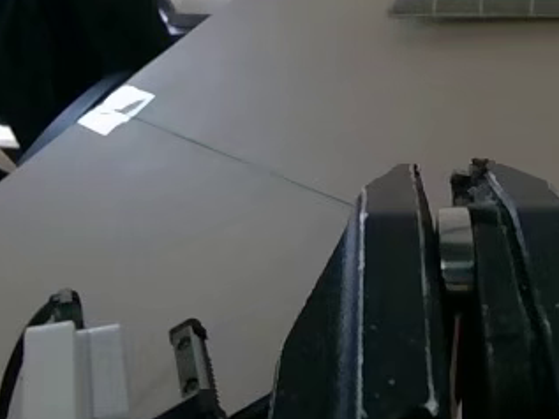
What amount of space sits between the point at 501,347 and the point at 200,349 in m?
0.24

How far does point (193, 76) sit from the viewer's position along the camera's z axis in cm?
70.1

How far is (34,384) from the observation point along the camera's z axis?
0.715 ft

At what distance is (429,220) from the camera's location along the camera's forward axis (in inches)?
3.04

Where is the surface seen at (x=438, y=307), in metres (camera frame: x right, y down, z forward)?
(0.015, 0.009, 0.065)

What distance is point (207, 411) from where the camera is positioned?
237 mm

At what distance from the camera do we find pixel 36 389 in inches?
8.52

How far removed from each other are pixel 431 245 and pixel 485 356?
0.01 metres

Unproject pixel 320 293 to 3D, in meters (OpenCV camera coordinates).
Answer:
(0.004, 0.008, 0.072)

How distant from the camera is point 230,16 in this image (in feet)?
2.53

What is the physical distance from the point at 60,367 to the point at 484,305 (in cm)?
18.0

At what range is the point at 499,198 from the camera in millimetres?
78

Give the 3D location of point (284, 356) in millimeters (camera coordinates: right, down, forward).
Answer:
(1, 14, 67)

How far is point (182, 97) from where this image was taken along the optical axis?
67.7 centimetres

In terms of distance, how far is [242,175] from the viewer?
52.2cm
